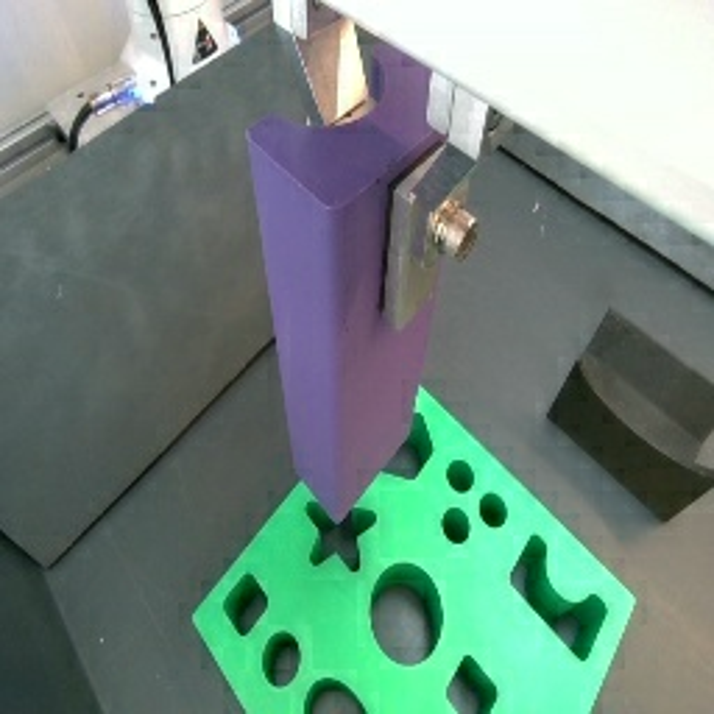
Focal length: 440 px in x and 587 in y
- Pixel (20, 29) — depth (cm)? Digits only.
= 62.6
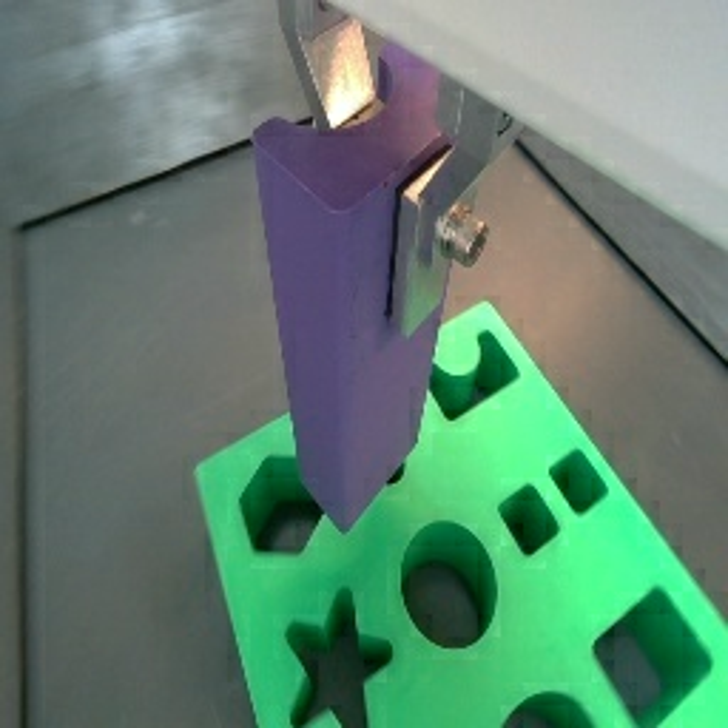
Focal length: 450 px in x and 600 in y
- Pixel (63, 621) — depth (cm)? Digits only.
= 28.8
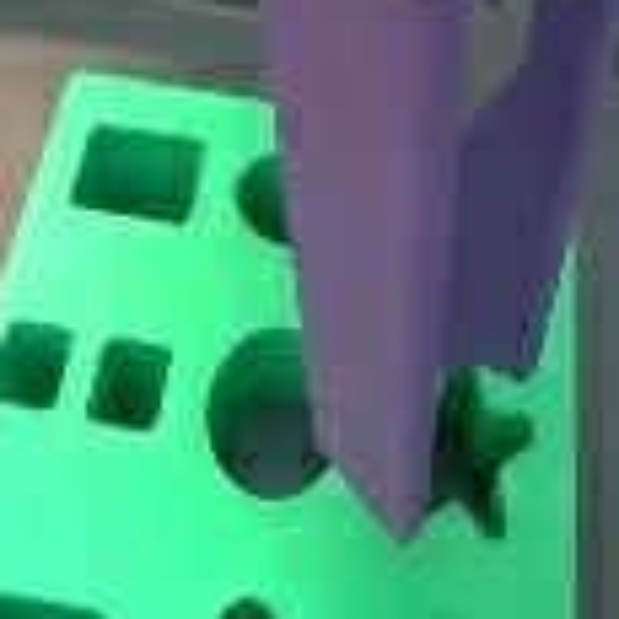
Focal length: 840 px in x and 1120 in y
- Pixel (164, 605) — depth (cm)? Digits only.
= 29.9
